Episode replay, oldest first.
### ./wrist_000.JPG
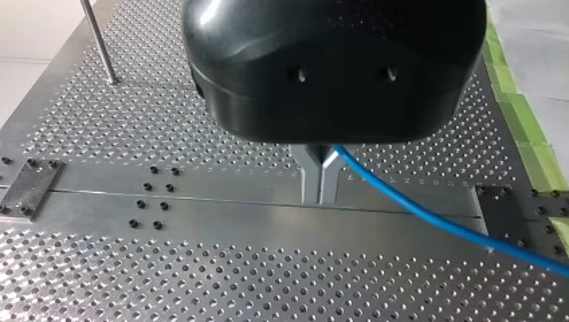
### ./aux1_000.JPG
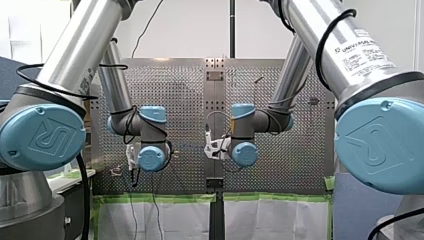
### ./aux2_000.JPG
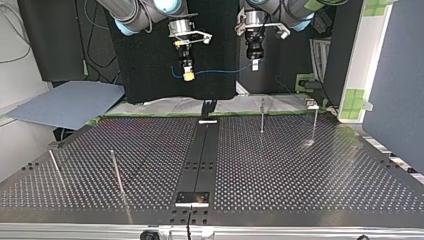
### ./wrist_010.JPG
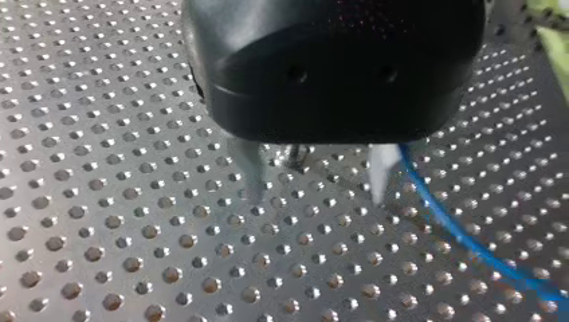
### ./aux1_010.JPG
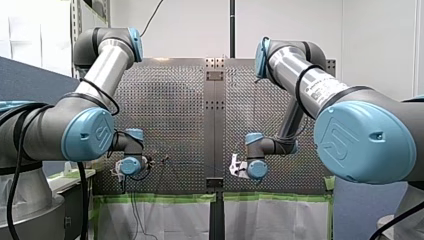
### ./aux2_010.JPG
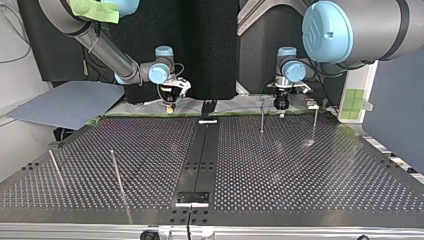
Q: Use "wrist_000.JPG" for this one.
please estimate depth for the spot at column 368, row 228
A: Approx. 521 mm.
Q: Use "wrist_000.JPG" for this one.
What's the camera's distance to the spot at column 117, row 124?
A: Approx. 638 mm.
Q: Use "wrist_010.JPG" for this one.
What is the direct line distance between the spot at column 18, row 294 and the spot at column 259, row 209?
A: Approx. 123 mm.
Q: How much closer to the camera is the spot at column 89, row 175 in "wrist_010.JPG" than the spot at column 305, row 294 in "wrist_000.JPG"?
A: 233 mm.
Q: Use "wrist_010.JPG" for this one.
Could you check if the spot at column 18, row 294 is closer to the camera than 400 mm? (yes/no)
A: Yes.
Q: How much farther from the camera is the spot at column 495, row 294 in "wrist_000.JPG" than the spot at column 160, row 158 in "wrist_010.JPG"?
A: 218 mm.
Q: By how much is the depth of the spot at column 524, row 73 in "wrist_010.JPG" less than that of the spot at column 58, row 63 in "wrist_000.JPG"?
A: 354 mm.
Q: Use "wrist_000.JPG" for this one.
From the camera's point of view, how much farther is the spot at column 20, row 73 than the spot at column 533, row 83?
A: Approx. 1051 mm.
